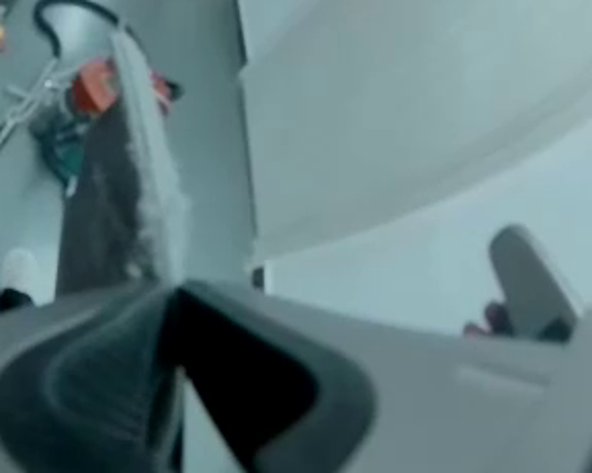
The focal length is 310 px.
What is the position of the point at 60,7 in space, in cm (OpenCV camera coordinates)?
(-99.1, -99.3, 83.0)

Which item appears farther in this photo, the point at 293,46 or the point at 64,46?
the point at 293,46

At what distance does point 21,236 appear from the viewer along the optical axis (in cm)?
66.9

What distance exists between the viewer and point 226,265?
1215mm

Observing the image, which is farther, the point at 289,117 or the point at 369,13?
the point at 289,117

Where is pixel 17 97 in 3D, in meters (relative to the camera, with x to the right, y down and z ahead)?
(-0.910, -0.420, 0.672)

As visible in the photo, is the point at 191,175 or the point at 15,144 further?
the point at 191,175

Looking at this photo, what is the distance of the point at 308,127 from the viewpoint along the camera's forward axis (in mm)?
1205

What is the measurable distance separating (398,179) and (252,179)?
2.259 feet

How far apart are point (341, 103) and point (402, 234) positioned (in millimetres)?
511

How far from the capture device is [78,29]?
0.895 metres

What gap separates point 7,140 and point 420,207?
123.9cm

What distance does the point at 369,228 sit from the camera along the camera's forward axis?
982 mm

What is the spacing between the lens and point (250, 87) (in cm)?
150.3

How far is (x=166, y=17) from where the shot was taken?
4.357ft

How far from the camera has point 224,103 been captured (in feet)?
4.753

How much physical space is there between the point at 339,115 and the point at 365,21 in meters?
0.377
